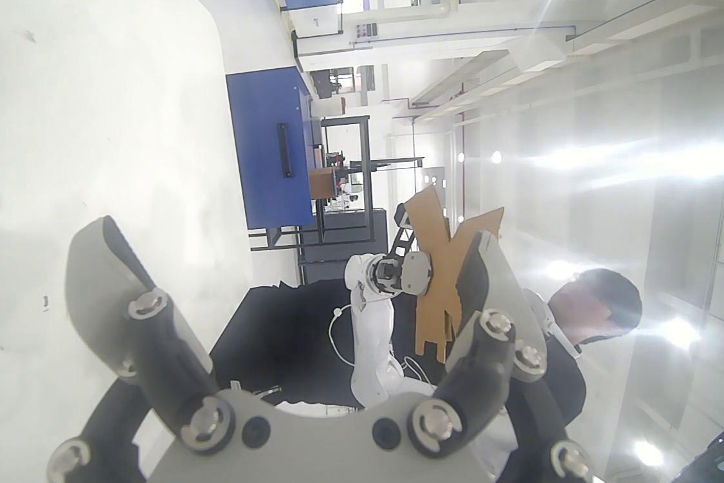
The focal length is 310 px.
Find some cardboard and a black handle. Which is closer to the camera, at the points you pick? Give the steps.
Cardboard: pixel (439, 308), depth ≈ 36.4 cm
Black handle: pixel (281, 127), depth ≈ 76.4 cm
Comparison: 36.4 < 76.4
Closer to the camera: cardboard
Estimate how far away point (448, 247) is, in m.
0.373
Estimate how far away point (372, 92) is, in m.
7.016
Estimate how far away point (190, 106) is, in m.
0.502
